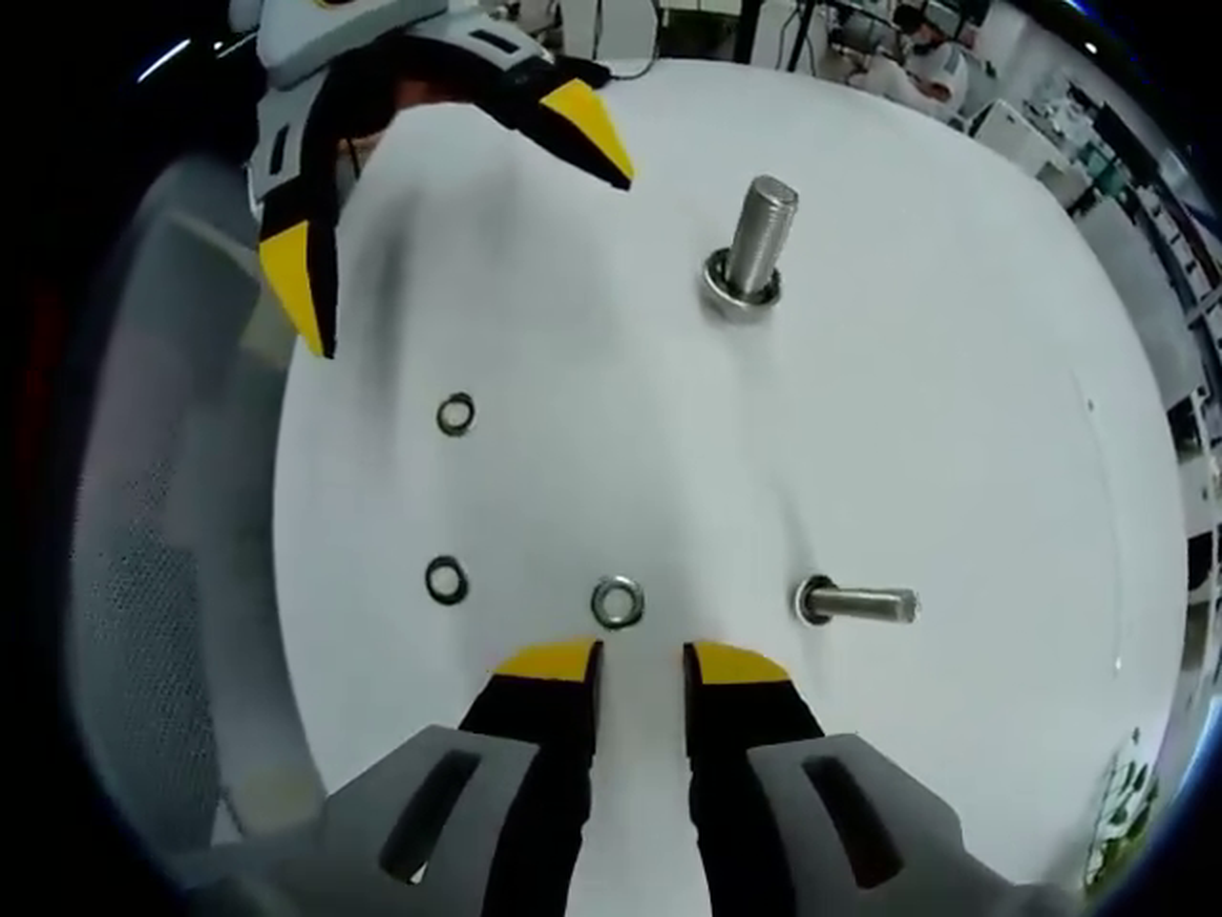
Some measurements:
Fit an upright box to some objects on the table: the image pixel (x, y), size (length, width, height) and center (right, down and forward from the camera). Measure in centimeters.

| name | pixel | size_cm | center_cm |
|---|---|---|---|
| silver metal bolt | [818, 600] | [1.7, 1.3, 6.1] | [7.1, 4.4, 10.4] |
| silver metal bolt | [741, 281] | [3.3, 2.7, 6.6] | [5.3, -7.7, 13.8] |

